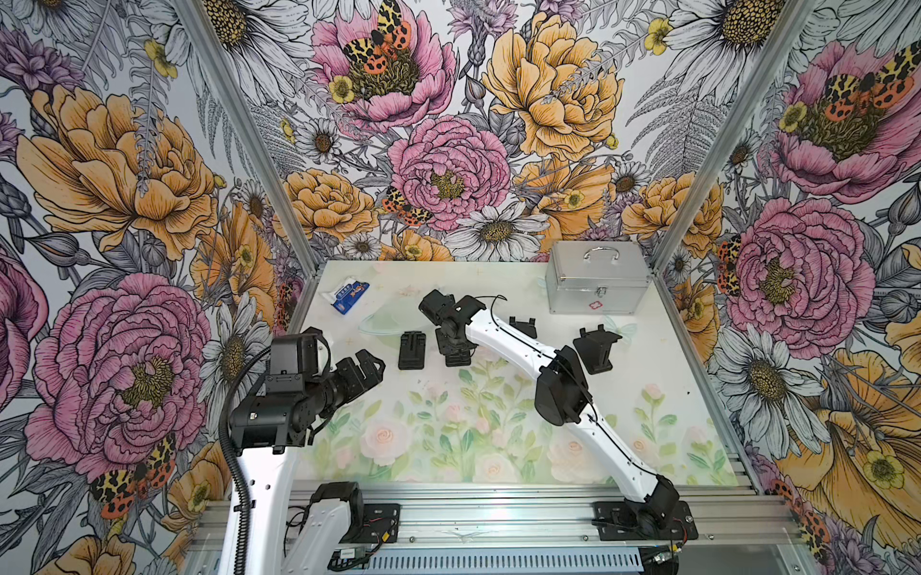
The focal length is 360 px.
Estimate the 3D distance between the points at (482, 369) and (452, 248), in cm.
43.7
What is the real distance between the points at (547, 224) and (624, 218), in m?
0.24
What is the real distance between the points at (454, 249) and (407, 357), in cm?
42.1
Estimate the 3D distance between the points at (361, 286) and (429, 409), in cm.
47.8
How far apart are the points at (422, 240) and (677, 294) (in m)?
0.85
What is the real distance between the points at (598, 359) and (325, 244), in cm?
92.6
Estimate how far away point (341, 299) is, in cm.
111.3
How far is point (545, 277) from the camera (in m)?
1.20
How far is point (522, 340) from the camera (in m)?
0.67
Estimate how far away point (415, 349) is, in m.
1.01
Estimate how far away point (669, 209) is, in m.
1.12
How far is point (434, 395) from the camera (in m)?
0.94
